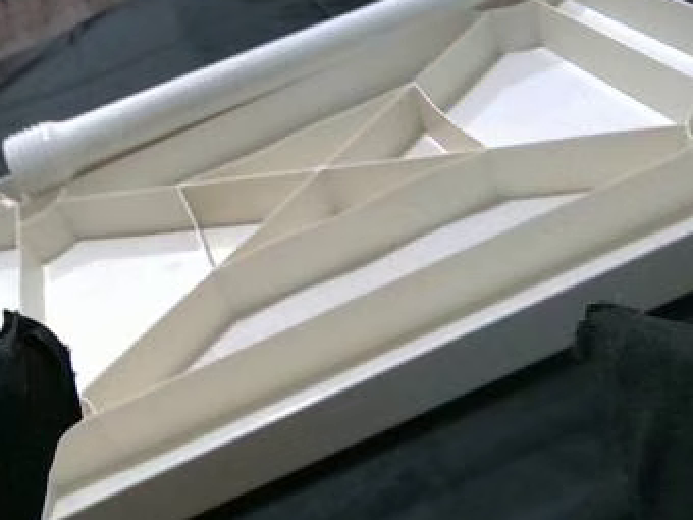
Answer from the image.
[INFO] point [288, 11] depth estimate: 77.9 cm
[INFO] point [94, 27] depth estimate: 90.3 cm
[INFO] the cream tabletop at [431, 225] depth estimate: 44.1 cm
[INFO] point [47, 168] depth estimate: 54.5 cm
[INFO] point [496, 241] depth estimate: 38.3 cm
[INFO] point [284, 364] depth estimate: 37.3 cm
